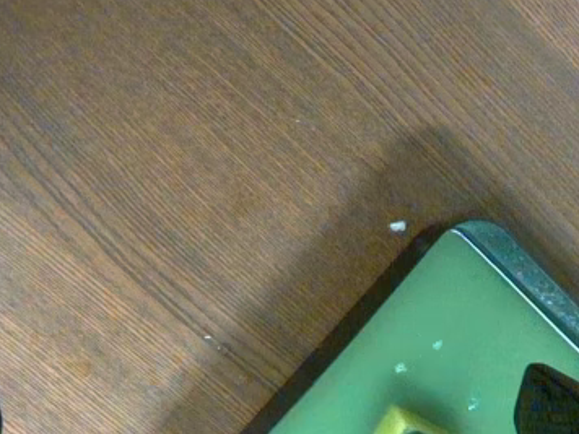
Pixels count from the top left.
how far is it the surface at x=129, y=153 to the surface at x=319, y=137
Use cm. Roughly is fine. Around 11 centimetres.
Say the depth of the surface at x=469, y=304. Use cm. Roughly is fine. Roughly 32 centimetres.
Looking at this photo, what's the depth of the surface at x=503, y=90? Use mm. Somewhere near 318 millimetres.
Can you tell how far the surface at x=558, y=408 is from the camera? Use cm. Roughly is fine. I'd say 8 centimetres.
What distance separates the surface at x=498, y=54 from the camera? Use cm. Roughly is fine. I'd estimate 32 centimetres.
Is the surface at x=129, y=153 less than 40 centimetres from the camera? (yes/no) yes
